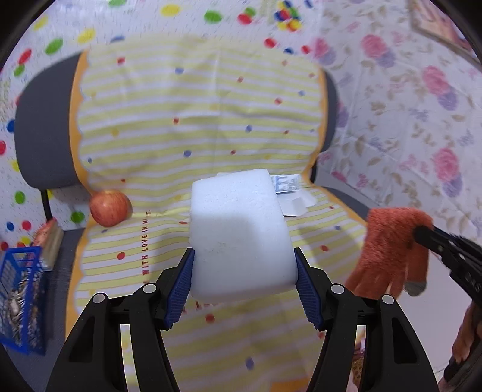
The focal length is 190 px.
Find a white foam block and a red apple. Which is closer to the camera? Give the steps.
White foam block: at (239, 235), depth ≈ 12.0 cm
Red apple: at (110, 208), depth ≈ 26.5 cm
Depths: 12.0 < 26.5
Answer: white foam block
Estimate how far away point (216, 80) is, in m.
0.281
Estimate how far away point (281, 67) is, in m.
0.335
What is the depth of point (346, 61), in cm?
45.6
